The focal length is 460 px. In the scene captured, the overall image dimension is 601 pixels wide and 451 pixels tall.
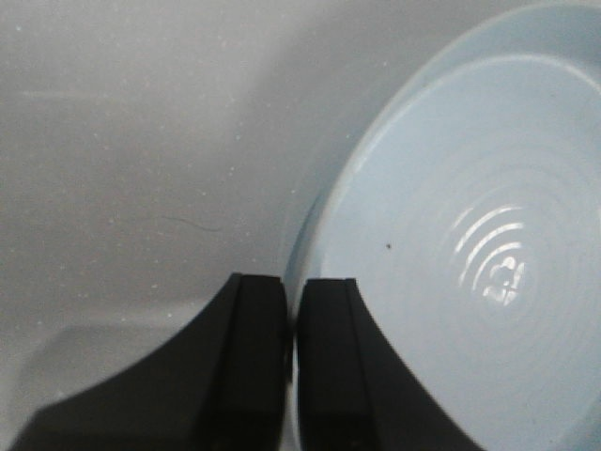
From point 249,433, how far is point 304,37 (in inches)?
3.93

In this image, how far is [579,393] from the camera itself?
0.596 feet

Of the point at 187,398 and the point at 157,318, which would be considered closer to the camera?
the point at 187,398

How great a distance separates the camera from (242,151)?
126 mm

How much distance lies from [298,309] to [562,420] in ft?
0.455

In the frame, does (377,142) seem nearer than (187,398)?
No

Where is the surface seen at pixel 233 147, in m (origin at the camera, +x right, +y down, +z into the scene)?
(-0.018, -0.016, 0.125)

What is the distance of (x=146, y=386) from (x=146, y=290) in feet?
0.188

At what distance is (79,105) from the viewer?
0.362ft

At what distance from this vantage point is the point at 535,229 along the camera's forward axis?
16.5cm

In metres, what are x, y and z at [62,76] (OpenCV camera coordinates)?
(-0.056, -0.030, 0.108)

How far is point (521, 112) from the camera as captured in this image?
156mm

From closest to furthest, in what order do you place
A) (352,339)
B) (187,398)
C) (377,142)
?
1. (187,398)
2. (352,339)
3. (377,142)

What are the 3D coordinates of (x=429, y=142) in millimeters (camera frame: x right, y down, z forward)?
(41, -20, 146)

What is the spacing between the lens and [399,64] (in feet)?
0.460

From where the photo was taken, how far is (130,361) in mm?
124

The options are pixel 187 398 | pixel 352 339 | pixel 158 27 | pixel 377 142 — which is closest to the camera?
pixel 187 398

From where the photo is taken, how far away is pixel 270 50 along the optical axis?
0.411 feet

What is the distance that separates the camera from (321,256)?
0.452ft

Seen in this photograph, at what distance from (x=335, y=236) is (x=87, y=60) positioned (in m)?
0.080

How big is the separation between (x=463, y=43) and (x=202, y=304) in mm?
111

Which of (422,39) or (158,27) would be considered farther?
(422,39)
